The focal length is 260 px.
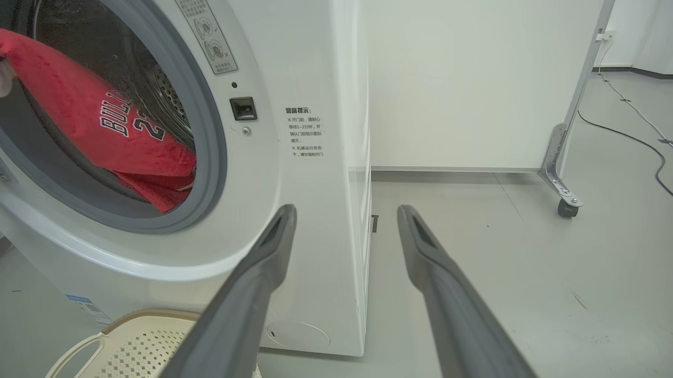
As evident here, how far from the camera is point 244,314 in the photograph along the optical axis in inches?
2.44

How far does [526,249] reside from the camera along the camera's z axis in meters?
0.613

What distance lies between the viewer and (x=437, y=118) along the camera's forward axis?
0.737 meters

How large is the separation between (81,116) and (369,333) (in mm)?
510

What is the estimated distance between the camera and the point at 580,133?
1096mm

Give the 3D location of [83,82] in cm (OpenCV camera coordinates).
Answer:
(-21.9, -9.2, 21.6)

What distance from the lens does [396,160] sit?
846 mm

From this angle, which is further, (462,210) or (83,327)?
(462,210)

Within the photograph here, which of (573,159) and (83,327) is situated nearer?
(83,327)

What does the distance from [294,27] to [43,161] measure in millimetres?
378

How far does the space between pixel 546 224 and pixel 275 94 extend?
0.792 metres

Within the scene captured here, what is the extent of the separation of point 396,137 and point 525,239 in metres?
0.435

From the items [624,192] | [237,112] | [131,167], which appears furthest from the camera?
[624,192]

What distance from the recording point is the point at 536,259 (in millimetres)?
585

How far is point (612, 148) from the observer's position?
971mm

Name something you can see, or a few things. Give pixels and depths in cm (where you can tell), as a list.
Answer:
- wheeled metal frame leg (559, 186): 70.9 cm
- cable (632, 137)

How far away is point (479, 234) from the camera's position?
2.189ft

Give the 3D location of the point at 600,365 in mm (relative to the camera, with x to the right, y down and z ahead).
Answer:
(438, 294, 393)
